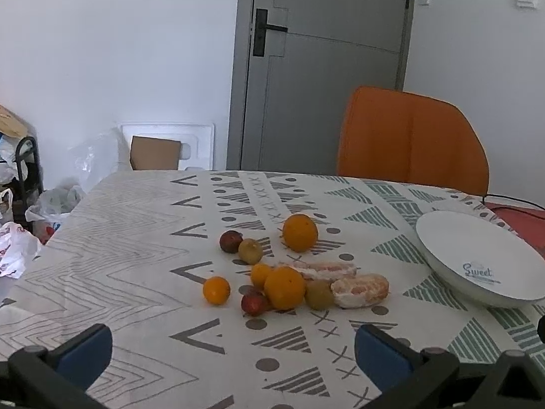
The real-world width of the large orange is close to 4 centimeters.
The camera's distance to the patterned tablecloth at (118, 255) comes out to 39 centimeters.
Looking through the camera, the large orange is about 42 centimeters away.
